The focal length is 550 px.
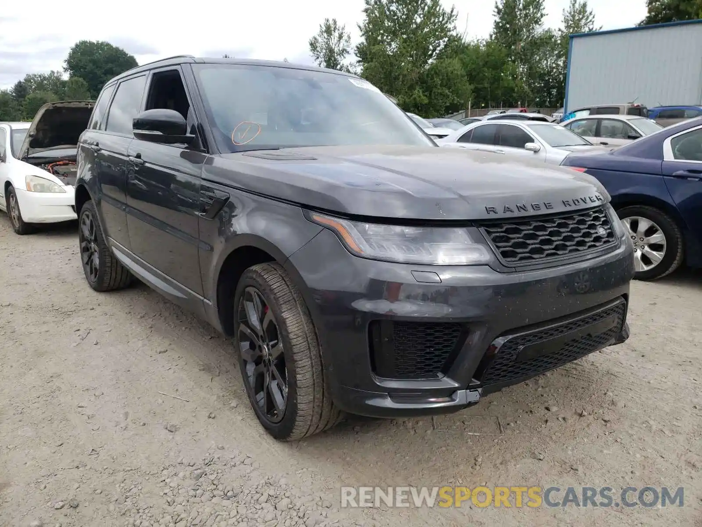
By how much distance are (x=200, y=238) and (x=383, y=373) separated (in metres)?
1.29

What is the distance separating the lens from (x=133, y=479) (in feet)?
7.77

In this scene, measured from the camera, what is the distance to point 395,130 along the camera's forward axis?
358cm

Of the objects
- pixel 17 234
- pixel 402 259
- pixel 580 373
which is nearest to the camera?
pixel 402 259

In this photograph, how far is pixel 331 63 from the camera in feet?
192

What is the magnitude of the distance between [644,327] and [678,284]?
1345mm

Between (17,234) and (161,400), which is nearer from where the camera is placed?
(161,400)

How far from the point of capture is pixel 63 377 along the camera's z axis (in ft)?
10.9

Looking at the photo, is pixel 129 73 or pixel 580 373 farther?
pixel 129 73

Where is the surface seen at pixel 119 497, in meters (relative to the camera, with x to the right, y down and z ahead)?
(-0.94, 0.95, 2.25)

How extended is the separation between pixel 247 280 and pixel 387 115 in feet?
5.73

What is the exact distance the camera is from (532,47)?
55.1 metres

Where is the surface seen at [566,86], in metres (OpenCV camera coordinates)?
(10.27, -8.45, 26.47)

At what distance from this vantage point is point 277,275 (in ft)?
7.72

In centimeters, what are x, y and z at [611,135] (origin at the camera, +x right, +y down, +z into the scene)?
(524, -258, 1113)

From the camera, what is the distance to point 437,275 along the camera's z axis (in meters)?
2.00

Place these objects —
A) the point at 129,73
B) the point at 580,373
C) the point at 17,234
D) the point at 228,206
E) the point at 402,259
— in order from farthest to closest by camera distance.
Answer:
the point at 17,234, the point at 129,73, the point at 580,373, the point at 228,206, the point at 402,259

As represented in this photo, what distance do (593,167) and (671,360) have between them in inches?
99.2

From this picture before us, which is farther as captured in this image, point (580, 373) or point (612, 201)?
point (612, 201)

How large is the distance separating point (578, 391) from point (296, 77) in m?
2.49

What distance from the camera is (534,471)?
2.38 metres

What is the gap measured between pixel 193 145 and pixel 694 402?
2.96m

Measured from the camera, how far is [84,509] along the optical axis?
2189mm
